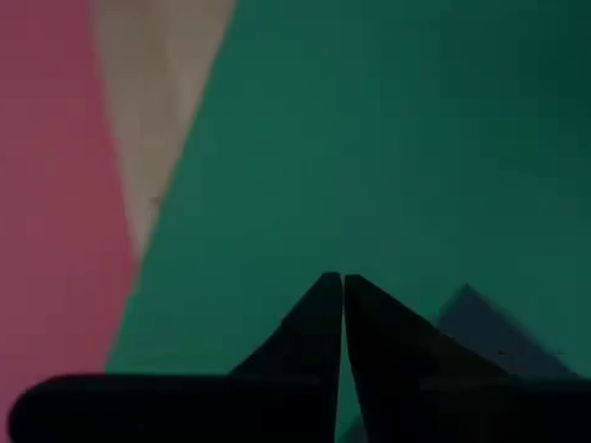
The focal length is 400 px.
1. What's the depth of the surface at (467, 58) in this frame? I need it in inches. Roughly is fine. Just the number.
7
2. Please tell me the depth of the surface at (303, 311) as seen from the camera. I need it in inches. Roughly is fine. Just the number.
3
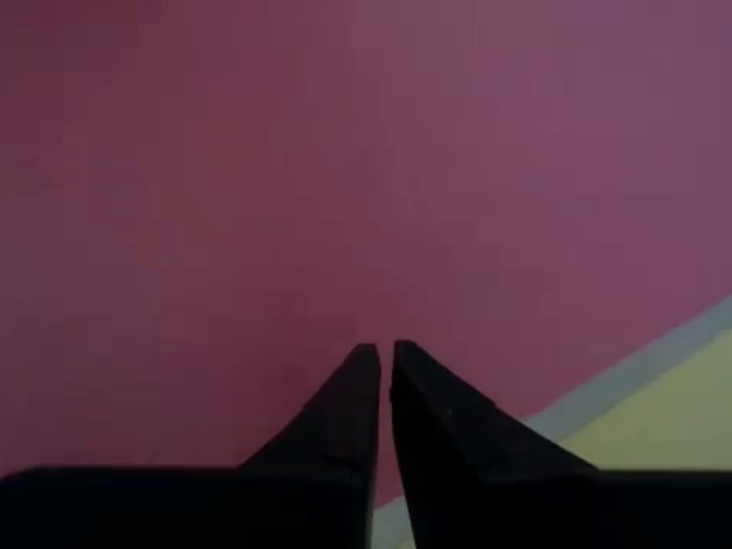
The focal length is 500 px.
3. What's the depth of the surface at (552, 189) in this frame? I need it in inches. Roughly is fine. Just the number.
6
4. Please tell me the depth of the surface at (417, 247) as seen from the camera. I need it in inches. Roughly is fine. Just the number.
5
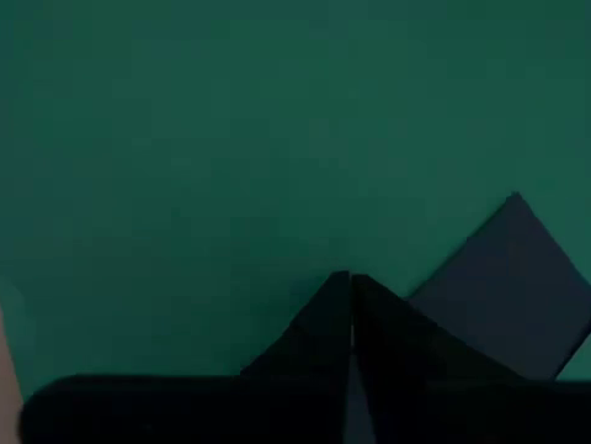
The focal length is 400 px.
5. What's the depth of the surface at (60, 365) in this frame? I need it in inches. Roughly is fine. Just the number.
4
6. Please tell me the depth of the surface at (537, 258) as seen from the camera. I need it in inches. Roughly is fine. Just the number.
5
